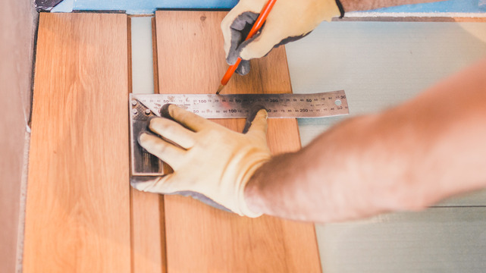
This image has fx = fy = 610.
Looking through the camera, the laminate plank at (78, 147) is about 80 centimetres away.
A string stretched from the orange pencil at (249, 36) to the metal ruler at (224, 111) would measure 11 centimetres.
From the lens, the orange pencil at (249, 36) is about 84 centimetres away.
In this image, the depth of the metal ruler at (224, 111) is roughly 87 centimetres.
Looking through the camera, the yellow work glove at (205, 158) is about 77 centimetres away.
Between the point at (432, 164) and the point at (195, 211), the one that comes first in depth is the point at (432, 164).
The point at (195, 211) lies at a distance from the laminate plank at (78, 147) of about 17 centimetres.
